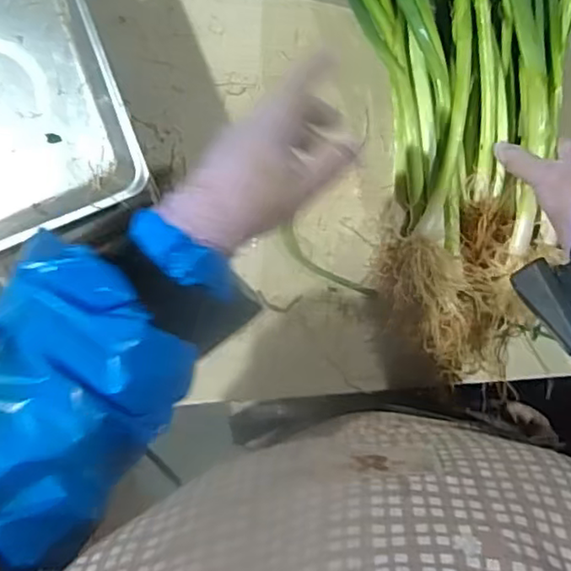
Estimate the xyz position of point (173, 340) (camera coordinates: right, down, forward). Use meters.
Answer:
(-0.058, 0.025, 0.354)

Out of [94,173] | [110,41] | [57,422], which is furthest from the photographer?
[110,41]

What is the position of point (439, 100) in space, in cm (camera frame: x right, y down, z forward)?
(13.4, -16.2, 52.3)

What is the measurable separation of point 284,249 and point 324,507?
1.096 ft

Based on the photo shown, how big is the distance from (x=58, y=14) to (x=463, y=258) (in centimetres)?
39.5

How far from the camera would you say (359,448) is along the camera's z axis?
31.9cm

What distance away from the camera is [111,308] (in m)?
0.333

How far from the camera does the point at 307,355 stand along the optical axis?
0.578 meters

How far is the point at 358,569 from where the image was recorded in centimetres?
23.3

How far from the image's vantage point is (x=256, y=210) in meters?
0.358

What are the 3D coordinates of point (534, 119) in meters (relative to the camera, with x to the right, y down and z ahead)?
(0.215, -0.144, 0.513)

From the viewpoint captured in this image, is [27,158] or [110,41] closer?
[27,158]

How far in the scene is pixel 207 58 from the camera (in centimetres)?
59.0

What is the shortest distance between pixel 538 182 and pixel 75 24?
15.48 inches

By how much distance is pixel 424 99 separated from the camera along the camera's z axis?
0.527 meters

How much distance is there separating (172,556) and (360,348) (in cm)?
31.7

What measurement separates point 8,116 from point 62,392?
0.937ft

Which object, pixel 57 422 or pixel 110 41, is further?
pixel 110 41

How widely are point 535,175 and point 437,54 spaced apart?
0.446 ft

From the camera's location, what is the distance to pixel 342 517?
25.9cm

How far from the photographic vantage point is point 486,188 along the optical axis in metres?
0.527

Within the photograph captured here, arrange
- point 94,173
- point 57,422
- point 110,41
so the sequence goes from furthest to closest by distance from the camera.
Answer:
point 110,41, point 94,173, point 57,422

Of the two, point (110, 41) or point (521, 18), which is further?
point (110, 41)
